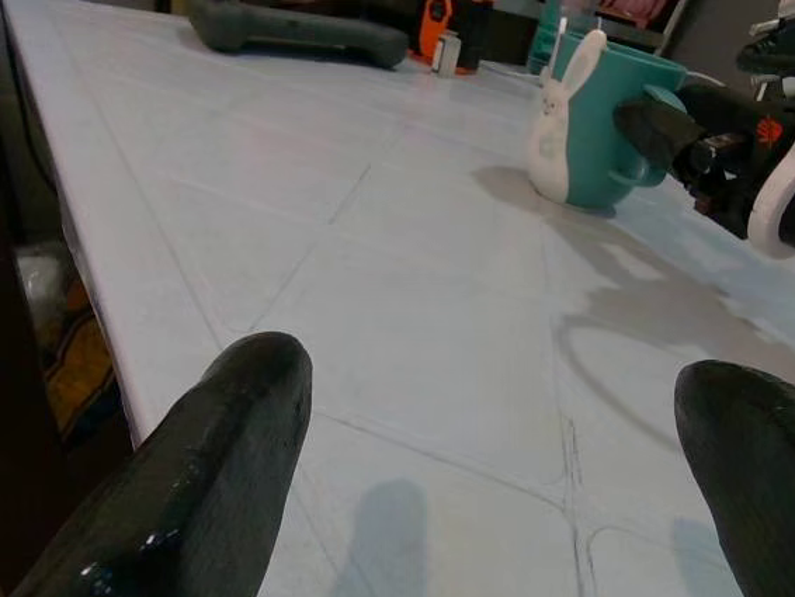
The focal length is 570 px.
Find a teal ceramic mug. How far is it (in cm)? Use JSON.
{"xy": [585, 165], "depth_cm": 34.7}
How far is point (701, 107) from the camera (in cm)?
29.3
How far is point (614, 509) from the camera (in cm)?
16.8
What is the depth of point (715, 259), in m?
0.362
